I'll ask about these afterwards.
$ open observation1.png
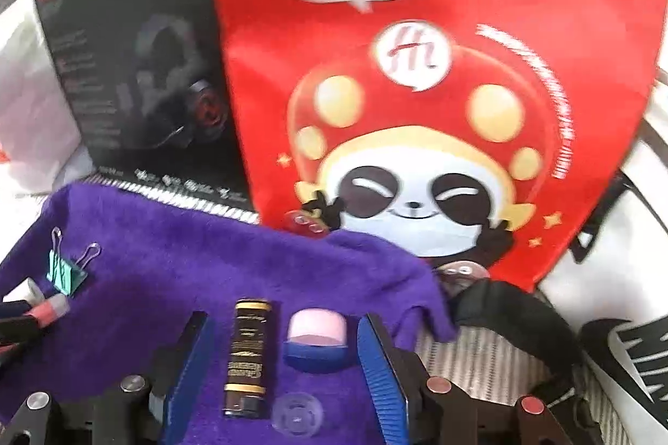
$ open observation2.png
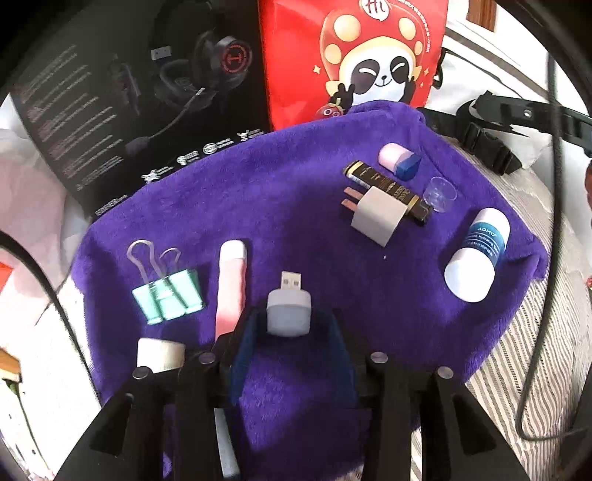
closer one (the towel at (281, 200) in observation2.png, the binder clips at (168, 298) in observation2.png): the binder clips
